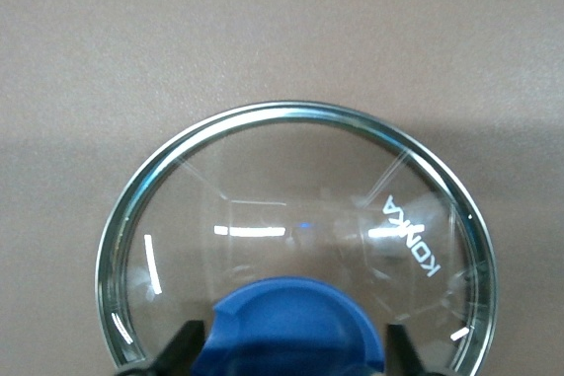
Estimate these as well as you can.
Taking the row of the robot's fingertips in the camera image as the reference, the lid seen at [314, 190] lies above it.
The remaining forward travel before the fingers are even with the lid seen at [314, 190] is 5 millimeters.
